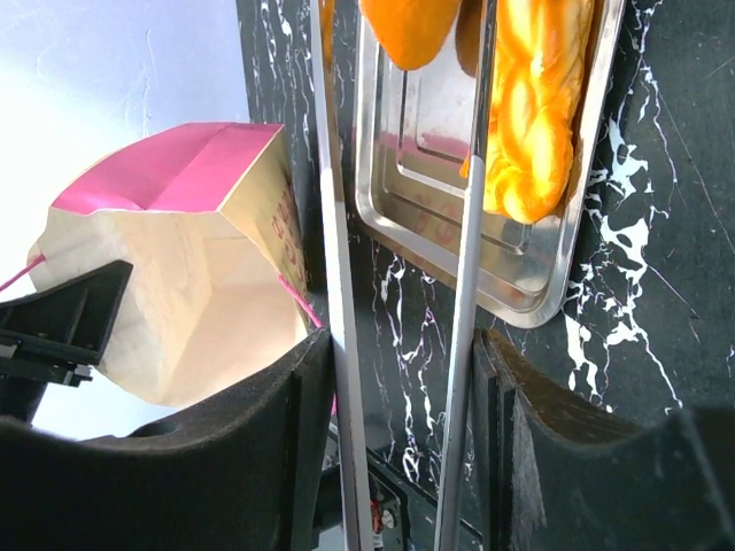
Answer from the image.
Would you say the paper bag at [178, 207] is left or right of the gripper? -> Horizontally, the paper bag is offset from the gripper to the left.
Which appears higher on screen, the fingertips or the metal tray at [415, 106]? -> In the shot, the metal tray at [415, 106] appears higher than the fingertips.
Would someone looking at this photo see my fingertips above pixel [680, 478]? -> Yes.
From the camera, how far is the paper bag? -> From the lens, the paper bag is about 34.2 centimeters away.
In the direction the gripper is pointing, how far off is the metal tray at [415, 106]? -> In the pointing direction, the distance still to close between the jaws and the metal tray is 26.4 centimeters.
